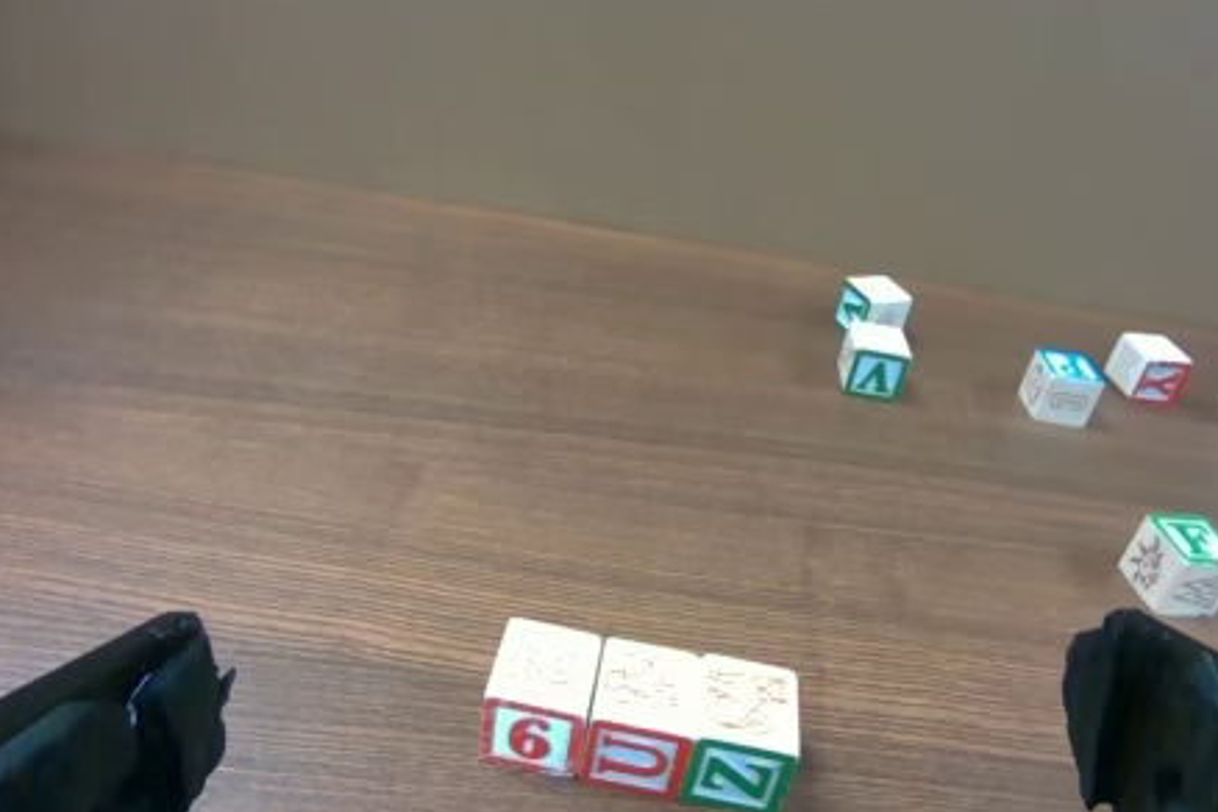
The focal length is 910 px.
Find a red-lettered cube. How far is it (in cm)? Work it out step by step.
Pixel: (646, 685)
Opposite edges: (593, 709), (697, 730)
Size in pixels = sqrt((697 - 593)^2 + (730 - 709)^2) = 106 px
Physical size ≈ 3.0 cm
Distance = focal length * physical size / size in pixels = 910 * 3.0 / 106 = 25.8 cm
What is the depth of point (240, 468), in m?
0.355
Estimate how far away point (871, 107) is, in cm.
57.5
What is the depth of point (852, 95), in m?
0.572
